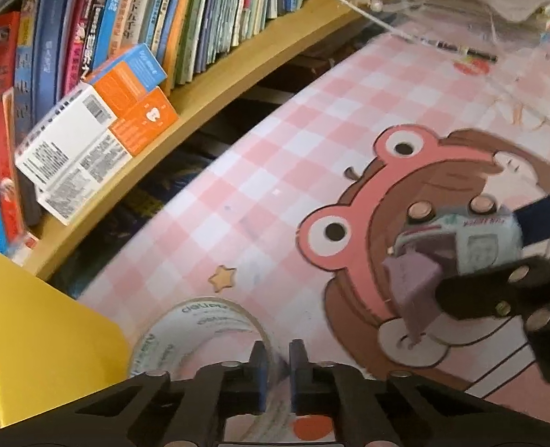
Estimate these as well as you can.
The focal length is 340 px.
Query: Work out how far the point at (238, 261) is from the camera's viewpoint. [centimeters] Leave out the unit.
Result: 23.1
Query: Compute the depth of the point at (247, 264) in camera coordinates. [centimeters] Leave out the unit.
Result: 22.8
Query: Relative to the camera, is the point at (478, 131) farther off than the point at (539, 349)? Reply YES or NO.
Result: YES.
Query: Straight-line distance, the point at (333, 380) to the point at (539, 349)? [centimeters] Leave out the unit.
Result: 5.9
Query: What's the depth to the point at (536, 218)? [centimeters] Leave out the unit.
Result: 12.1
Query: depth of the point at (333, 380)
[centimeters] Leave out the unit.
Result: 9.2
